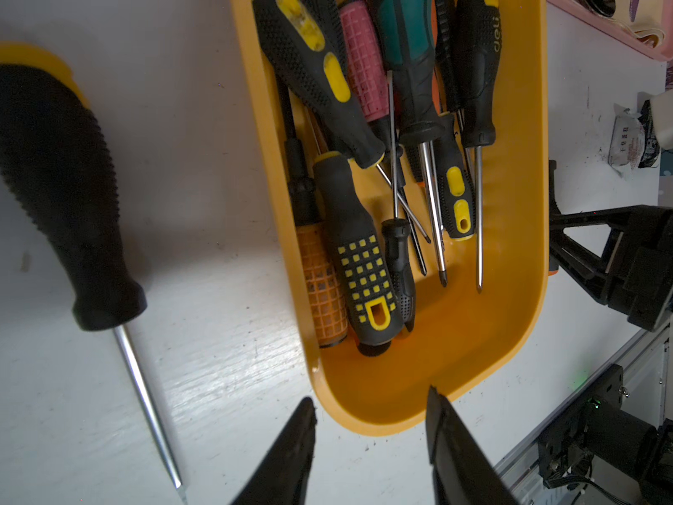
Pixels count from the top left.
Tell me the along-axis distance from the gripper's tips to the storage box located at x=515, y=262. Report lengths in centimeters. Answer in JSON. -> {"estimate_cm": 10.4}
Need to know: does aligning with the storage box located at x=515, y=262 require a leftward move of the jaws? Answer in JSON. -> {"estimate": false}
